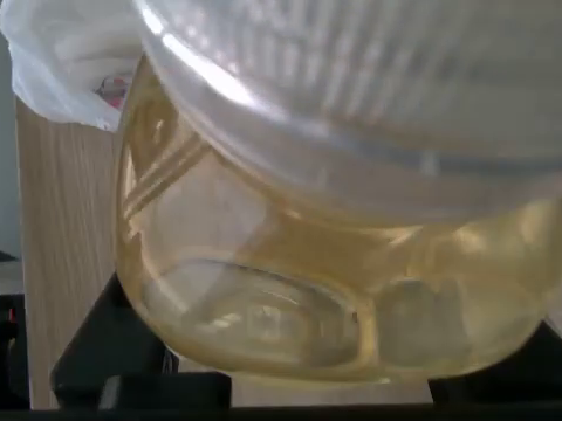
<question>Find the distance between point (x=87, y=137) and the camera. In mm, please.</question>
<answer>376 millimetres.</answer>
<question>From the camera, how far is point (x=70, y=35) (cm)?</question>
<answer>37.7 centimetres.</answer>
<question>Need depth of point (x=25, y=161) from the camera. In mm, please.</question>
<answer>347 millimetres.</answer>
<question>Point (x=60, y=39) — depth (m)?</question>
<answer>0.368 metres.</answer>
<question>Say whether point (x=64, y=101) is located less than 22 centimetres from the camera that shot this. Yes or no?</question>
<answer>No.</answer>
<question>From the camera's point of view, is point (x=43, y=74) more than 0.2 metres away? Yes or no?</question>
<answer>Yes.</answer>
